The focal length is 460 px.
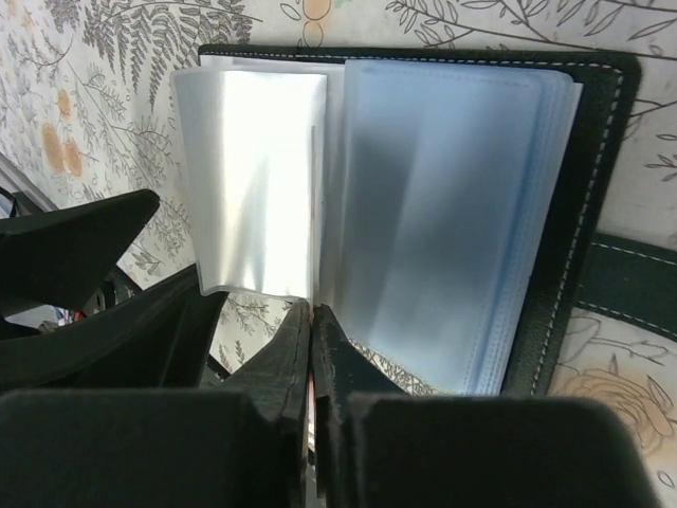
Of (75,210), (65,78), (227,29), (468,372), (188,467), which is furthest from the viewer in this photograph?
(65,78)

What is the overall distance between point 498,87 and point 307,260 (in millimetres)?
89

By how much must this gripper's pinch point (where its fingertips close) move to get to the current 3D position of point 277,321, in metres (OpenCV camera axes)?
(-0.021, 0.012, 0.071)

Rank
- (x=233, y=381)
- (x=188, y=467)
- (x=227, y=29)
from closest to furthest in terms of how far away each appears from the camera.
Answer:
(x=188, y=467) < (x=233, y=381) < (x=227, y=29)

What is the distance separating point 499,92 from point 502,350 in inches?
3.05

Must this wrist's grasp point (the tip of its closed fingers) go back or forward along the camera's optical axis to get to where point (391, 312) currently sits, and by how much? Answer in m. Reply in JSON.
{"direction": "forward", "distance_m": 0.020}

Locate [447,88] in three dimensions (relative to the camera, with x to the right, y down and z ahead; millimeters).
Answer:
(30, -46, 130)

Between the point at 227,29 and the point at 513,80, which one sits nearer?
the point at 513,80

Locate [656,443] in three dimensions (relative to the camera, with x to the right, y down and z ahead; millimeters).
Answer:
(85, 51, 125)

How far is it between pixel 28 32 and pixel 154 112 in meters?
0.177

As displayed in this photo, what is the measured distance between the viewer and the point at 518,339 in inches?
5.59

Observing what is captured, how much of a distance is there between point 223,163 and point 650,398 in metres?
0.153

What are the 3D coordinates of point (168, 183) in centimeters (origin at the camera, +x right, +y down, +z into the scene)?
(-9.5, -3.9, 25.0)

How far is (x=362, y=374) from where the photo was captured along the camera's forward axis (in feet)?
0.286

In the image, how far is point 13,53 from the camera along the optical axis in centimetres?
35.3

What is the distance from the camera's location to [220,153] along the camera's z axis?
172mm

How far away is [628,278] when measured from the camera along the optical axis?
118 mm

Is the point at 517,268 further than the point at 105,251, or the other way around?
the point at 105,251

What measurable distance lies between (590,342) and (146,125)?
0.233 m

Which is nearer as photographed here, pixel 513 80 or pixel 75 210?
pixel 513 80

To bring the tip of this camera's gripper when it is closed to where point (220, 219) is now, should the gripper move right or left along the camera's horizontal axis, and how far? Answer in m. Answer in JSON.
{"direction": "left", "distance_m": 0.039}

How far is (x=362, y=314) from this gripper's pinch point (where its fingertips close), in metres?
0.034

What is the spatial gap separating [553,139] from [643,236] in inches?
1.25

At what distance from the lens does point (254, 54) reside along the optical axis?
181 mm

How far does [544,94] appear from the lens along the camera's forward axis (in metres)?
0.115

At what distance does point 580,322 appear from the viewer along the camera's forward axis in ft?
0.423

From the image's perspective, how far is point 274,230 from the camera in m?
0.176
